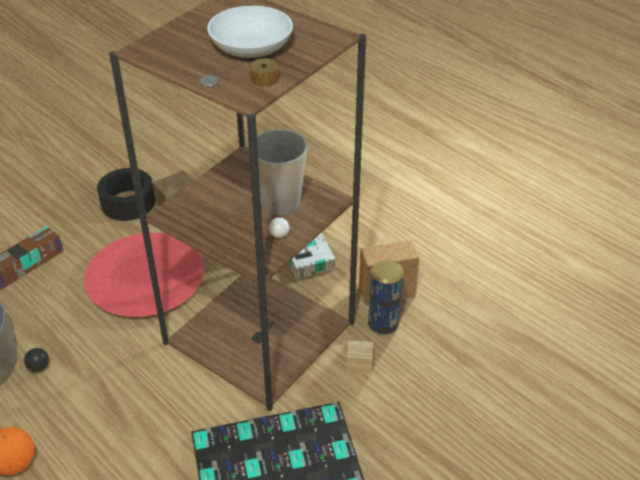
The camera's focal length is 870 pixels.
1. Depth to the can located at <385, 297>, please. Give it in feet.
4.7
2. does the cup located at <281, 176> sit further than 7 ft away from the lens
No.
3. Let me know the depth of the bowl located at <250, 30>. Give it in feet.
3.7
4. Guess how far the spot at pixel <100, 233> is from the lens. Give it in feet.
5.5
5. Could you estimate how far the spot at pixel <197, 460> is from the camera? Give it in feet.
4.2
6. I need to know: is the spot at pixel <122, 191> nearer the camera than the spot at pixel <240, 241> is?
No.
